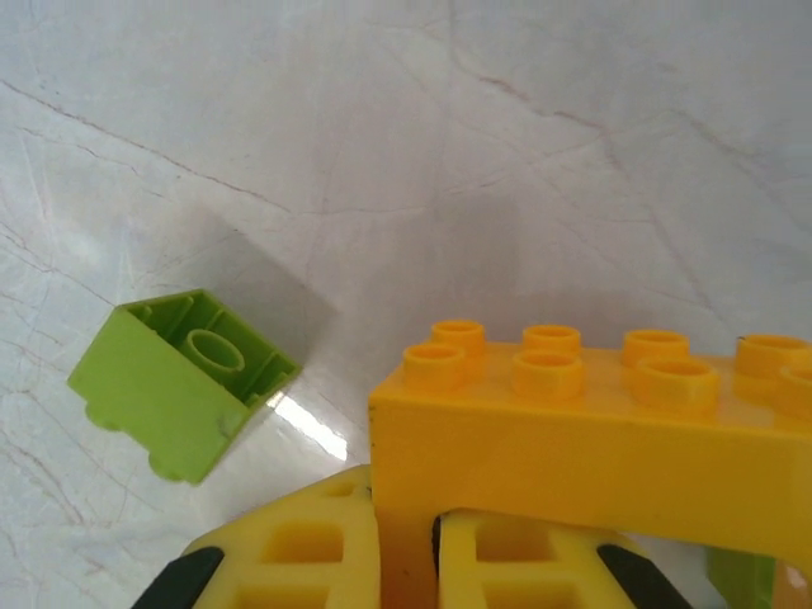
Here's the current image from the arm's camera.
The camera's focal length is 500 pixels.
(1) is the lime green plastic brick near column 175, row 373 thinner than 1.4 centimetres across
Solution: no
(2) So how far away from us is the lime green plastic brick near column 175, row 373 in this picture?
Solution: 8.9 centimetres
